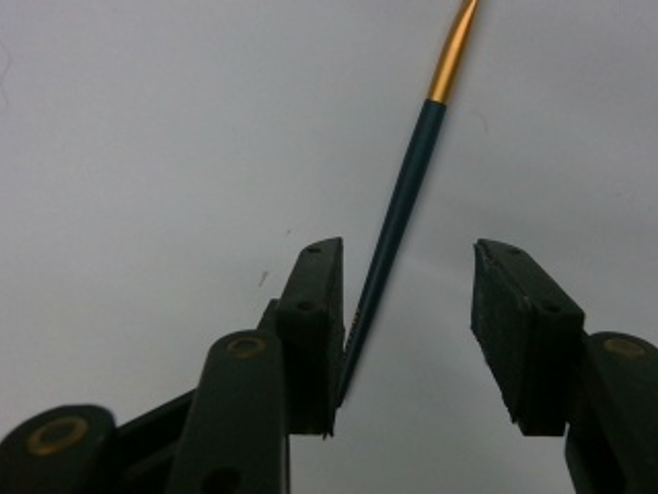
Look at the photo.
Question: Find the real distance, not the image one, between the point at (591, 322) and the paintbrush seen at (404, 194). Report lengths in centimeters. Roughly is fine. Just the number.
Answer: 7

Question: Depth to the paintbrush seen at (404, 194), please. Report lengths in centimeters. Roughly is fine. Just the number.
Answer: 14

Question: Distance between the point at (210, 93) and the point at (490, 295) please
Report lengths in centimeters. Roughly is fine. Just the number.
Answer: 12

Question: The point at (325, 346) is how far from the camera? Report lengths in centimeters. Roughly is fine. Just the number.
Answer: 7

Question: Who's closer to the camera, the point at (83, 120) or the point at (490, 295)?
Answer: point at (490, 295)

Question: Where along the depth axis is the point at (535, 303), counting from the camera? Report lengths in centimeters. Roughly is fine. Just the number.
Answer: 7

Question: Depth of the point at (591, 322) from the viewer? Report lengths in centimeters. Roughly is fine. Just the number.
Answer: 14

